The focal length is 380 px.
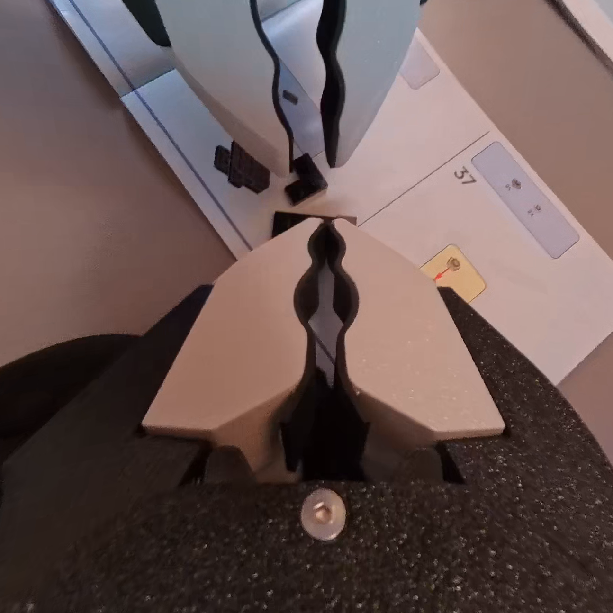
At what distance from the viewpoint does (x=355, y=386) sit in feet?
0.24

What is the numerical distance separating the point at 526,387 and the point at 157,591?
0.07m

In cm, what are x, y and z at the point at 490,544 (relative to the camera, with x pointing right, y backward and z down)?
(2.3, -5.1, 2.9)

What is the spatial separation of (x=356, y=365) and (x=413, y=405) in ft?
0.04

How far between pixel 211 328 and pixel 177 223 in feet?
0.26

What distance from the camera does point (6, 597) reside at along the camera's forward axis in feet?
0.18

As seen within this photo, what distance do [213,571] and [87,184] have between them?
146mm

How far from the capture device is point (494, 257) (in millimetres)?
153

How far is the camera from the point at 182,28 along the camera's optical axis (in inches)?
3.27

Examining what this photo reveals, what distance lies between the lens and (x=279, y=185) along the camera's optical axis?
15.1 centimetres

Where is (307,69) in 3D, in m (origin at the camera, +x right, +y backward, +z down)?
(0.000, -0.154, -0.105)

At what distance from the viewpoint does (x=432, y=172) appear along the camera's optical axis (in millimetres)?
154

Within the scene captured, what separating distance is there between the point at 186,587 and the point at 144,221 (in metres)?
0.13

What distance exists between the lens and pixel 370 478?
0.474 feet

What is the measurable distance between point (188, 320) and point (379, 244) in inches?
2.23

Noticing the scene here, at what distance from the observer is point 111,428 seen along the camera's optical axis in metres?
0.07

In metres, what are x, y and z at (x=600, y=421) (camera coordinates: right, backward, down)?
(0.115, -0.150, 0.043)

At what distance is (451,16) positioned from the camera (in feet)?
0.52
